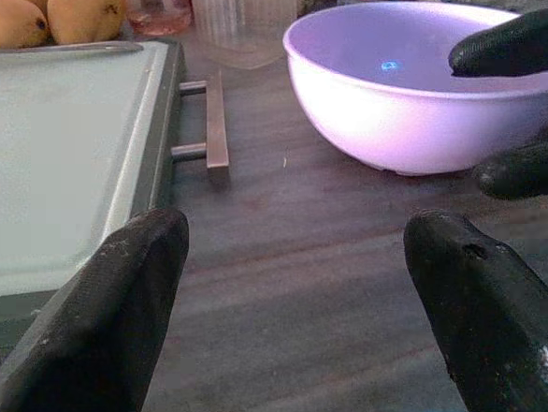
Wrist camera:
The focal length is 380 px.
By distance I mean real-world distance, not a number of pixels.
### Please give distance of point (203, 73) from point (56, 266).
0.229 m

### How far does point (237, 354) lie from the point of view of this shot?
0.124 m

### By how much does the camera's distance to point (203, 73) exceed its distance to point (201, 114)?
0.072 m

### Compute the depth of point (39, 184) in camera coordinates.
0.169 m

